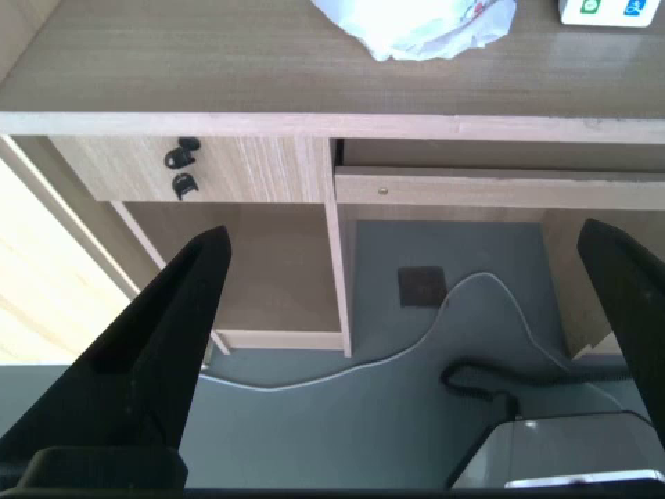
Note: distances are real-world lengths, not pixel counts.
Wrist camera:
Operator: Quick check: how far is pixel 338,323 from pixel 61,142?
Robot: roughly 56.2 cm
Operator: distance camera pixel 341,465
Robot: roughly 82.9 cm
Operator: What's the z-distance of pixel 21,61 from the camera?
Robot: roughly 45.5 cm
Operator: pixel 61,142 further than 85 cm from cam
Robot: no
Operator: which is nearer, pixel 69,182 or pixel 338,323
Robot: pixel 69,182
